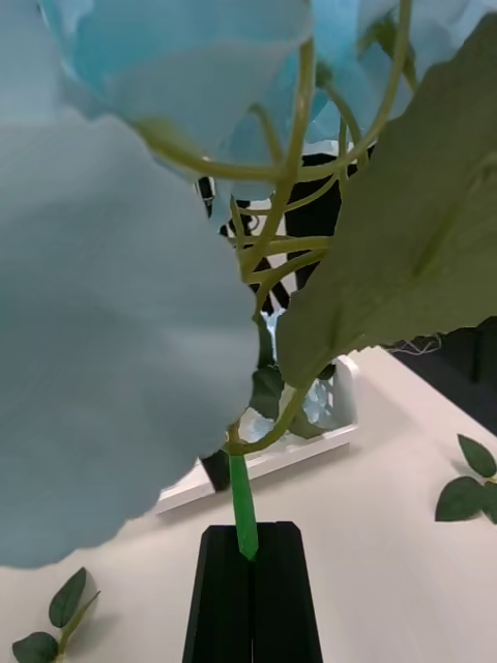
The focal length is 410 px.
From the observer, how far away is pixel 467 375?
1893 millimetres

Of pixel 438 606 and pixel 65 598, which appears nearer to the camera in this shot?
pixel 438 606

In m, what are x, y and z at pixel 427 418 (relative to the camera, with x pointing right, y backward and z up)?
(0.287, -0.632, -0.133)

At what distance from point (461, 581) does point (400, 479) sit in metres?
0.141

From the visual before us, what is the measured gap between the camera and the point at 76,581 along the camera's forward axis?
48.4 centimetres

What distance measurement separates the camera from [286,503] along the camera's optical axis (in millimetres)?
538

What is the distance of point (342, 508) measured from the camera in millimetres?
516

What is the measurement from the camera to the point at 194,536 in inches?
20.38

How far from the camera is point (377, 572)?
436 mm

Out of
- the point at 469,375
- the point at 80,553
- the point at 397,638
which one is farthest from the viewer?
the point at 469,375

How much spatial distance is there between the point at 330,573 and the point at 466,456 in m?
0.233

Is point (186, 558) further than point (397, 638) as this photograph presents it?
Yes

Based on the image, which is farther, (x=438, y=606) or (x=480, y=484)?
(x=480, y=484)

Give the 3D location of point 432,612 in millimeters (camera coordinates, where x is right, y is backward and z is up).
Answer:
(184, -392, -273)

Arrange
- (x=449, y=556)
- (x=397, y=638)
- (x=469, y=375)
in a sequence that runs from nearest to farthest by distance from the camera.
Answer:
(x=397, y=638) → (x=449, y=556) → (x=469, y=375)

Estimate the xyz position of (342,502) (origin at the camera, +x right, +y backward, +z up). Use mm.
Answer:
(128, -523, -219)

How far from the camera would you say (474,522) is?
466 mm

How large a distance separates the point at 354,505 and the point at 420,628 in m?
0.150

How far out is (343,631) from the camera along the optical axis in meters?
0.391

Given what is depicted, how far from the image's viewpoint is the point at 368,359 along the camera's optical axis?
809mm

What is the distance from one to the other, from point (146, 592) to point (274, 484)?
0.680ft

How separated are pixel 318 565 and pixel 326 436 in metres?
0.173

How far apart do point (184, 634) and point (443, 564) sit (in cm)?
28.2
